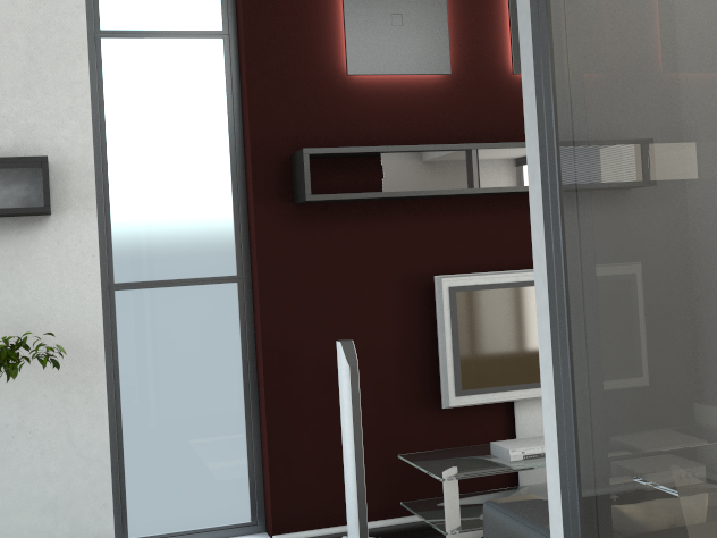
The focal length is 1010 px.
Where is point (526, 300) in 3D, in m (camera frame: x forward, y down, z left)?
(6.26, 0.19, -1.05)

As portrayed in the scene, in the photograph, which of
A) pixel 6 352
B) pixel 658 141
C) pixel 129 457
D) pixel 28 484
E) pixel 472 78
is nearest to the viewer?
pixel 658 141

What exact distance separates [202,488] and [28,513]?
101 centimetres

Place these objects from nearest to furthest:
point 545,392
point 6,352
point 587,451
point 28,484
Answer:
point 587,451
point 545,392
point 6,352
point 28,484

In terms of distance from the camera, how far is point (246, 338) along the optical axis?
6167mm

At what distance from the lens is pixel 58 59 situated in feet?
18.5

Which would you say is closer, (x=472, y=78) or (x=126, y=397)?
(x=126, y=397)

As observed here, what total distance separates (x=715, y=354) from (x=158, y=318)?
4.98 metres

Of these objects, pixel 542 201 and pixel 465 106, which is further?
pixel 465 106

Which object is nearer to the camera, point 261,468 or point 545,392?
point 545,392

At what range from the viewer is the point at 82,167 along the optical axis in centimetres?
569

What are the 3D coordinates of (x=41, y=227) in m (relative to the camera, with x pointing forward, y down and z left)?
(5.63, -0.23, 1.77)

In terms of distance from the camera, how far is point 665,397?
57.1 inches

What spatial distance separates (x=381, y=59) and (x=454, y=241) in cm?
122

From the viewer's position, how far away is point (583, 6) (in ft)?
5.22

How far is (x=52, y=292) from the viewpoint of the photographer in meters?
5.64

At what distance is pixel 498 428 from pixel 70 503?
2.62 m

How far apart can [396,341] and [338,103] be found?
1499mm

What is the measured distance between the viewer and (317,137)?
608cm

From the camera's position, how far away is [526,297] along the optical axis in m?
6.26

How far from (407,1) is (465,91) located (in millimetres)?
670

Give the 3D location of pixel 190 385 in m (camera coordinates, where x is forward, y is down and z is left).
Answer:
(6.08, 0.70, 1.01)

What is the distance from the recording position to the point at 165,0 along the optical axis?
19.8 feet
